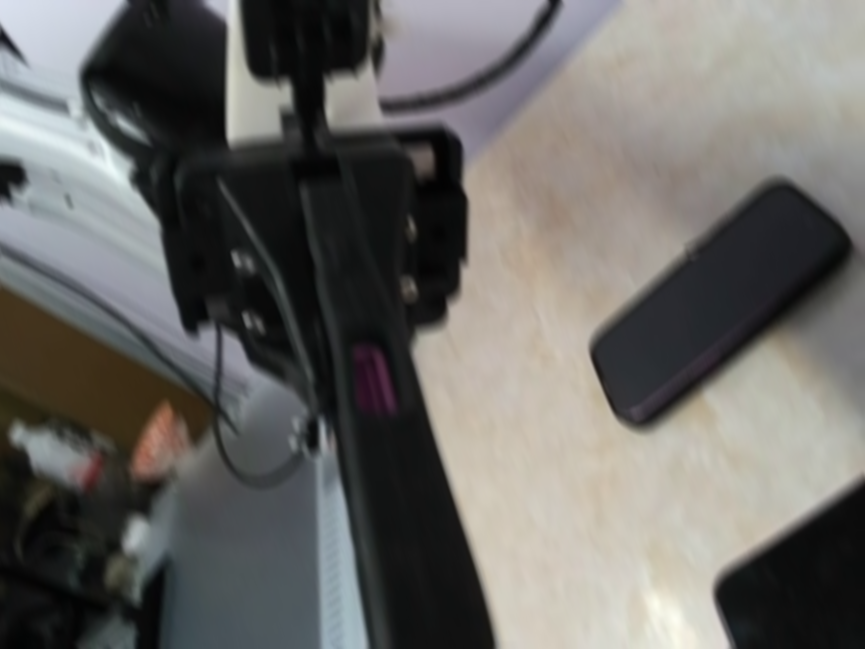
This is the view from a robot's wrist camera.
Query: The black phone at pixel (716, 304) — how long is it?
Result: approx. 5.9 inches
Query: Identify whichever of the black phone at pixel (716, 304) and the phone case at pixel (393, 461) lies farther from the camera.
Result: the black phone
